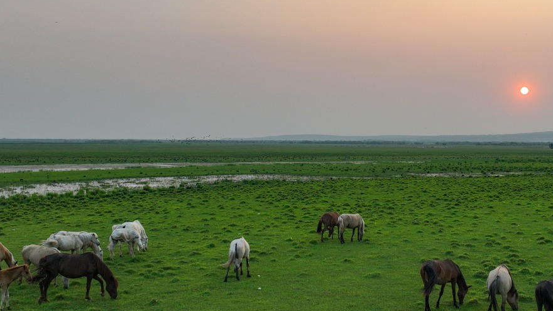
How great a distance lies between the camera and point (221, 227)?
28.6 m

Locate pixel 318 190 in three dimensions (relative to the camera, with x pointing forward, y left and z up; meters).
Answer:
(47.09, -4.31, -3.49)

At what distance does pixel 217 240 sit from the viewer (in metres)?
24.7

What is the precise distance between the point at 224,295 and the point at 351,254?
7.15 meters

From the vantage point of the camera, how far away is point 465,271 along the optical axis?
56.0 feet

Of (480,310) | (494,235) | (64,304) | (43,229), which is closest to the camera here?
(480,310)

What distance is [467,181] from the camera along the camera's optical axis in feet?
174

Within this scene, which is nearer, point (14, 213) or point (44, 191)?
point (14, 213)

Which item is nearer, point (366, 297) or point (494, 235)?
point (366, 297)

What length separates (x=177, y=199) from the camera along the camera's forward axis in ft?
136

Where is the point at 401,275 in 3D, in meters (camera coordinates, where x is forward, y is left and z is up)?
(17.10, -4.57, -4.39)

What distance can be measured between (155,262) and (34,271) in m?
4.11

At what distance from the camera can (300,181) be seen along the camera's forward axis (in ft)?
189

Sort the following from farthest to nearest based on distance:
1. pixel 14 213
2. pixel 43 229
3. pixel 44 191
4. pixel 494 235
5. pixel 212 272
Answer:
pixel 44 191 → pixel 14 213 → pixel 43 229 → pixel 494 235 → pixel 212 272

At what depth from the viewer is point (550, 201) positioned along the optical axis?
117 feet

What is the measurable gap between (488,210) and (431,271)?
21.8m

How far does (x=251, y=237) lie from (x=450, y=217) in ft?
43.3

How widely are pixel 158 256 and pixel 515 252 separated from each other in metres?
15.4

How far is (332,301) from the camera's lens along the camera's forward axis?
14.6 m

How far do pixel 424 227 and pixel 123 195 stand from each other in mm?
27812

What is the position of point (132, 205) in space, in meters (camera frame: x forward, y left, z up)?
(38.45, 10.55, -3.74)

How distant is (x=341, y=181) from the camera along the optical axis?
55614 mm
